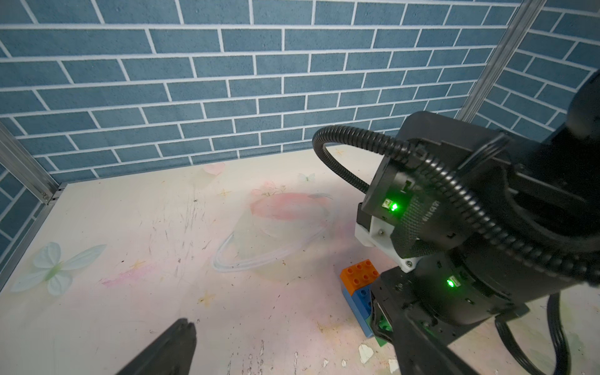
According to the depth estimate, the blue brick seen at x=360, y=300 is 27.0 cm from the camera.
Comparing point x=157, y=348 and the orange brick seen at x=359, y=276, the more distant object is the orange brick seen at x=359, y=276.
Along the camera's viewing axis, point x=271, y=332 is 28.3 cm out.
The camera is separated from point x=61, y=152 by 44.7 cm.
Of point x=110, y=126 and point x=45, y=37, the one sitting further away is point x=110, y=126.
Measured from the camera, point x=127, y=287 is 31.7 cm away.
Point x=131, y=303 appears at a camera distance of 30.2 cm.
